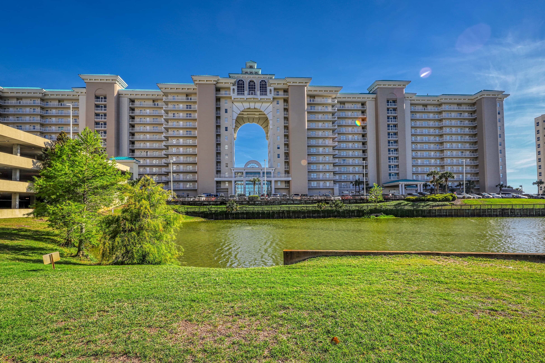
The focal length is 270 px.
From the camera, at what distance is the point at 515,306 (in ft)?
19.6

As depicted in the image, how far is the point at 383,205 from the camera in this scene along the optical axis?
151ft

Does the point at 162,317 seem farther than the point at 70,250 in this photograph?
No

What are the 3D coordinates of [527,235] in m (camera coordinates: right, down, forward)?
(21.22, 4.50, 22.86)

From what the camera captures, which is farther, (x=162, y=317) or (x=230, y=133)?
(x=230, y=133)

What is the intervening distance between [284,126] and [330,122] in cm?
1306

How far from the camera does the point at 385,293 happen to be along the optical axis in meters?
6.85

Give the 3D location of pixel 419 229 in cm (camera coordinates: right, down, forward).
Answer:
(1425, 470, 2666)

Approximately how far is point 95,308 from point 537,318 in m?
9.25

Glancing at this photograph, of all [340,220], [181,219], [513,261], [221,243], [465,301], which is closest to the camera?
[465,301]

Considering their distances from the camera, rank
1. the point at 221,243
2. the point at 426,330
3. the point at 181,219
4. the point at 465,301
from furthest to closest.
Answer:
1. the point at 221,243
2. the point at 181,219
3. the point at 465,301
4. the point at 426,330

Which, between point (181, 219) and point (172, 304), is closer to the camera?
point (172, 304)

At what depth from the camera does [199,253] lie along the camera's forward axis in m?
17.3

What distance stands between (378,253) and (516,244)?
13.9 meters

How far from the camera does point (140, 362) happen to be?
4.34m

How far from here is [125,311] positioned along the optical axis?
6.02 metres

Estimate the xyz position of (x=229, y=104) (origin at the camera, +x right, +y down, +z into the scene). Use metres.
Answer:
(-10.88, -19.53, 69.88)

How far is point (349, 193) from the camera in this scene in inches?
2842

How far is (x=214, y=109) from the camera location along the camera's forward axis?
67500 mm

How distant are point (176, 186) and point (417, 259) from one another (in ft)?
213

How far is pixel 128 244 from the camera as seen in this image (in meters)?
11.5

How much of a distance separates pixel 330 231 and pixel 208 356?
2265cm

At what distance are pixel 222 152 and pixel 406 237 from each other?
53.5m
